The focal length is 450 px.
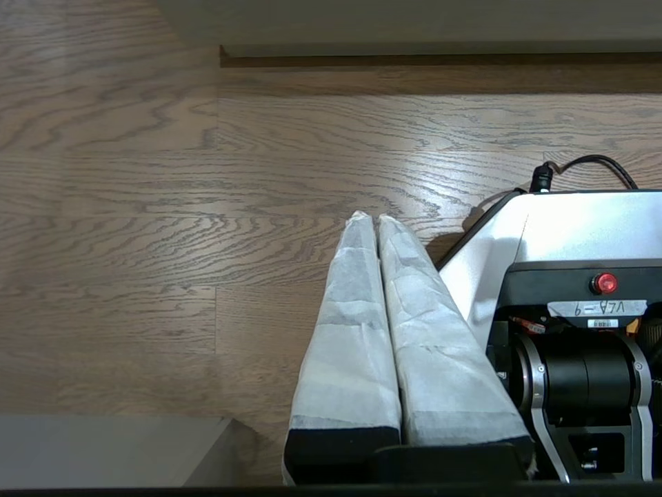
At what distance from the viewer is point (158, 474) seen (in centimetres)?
61.5

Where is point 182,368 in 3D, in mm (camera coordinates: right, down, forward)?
(-284, 229, 857)

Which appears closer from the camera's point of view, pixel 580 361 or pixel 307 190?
pixel 580 361

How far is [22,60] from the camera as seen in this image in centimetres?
90.7

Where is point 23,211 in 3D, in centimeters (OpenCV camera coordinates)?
(-60.8, -7.3, 88.7)

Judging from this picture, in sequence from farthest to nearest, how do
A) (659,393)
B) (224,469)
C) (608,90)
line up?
(608,90) → (224,469) → (659,393)

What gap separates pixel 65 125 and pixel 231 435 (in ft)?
2.258

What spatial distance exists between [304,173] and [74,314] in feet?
1.725

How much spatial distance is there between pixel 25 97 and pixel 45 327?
46.1 centimetres

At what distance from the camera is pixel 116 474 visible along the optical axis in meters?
0.617

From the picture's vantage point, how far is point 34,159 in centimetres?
89.2

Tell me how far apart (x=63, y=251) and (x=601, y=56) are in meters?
1.112

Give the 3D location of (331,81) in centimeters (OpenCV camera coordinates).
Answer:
(0.1, -32.8, 88.3)

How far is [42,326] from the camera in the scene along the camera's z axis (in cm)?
87.4

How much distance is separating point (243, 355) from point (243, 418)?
11.9cm

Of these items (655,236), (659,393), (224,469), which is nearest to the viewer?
(655,236)

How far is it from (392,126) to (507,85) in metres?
0.238

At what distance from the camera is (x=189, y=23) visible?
747 millimetres

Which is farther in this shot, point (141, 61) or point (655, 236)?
point (141, 61)

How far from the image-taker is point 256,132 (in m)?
0.886

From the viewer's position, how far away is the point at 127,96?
2.944 feet

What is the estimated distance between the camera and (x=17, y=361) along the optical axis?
876mm

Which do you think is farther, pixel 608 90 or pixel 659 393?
pixel 608 90
